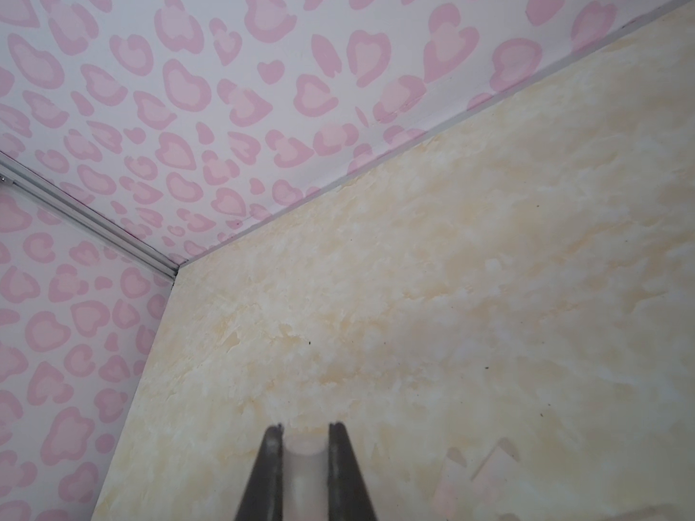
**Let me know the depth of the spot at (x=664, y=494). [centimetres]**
21.4 cm

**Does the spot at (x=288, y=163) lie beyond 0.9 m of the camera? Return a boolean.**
false

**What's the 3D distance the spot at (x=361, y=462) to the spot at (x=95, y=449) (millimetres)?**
588 mm

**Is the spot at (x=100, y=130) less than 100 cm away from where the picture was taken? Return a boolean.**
true

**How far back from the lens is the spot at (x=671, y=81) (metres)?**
0.336 m

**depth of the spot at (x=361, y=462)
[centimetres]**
30.4 cm

